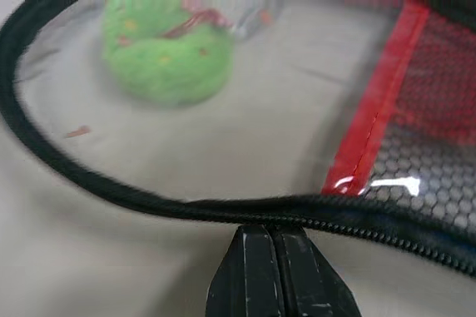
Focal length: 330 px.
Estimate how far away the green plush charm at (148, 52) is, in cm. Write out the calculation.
Real size: about 5.5 cm
Edge pixels: (103, 52), (232, 52)
Size in the image = 232 - 103 = 129 px
Depth = focal length * real size / size in the image = 330 * 5.5 / 129 = 14.1 cm
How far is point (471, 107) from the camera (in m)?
0.116
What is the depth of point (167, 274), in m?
0.094
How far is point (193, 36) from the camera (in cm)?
14.1
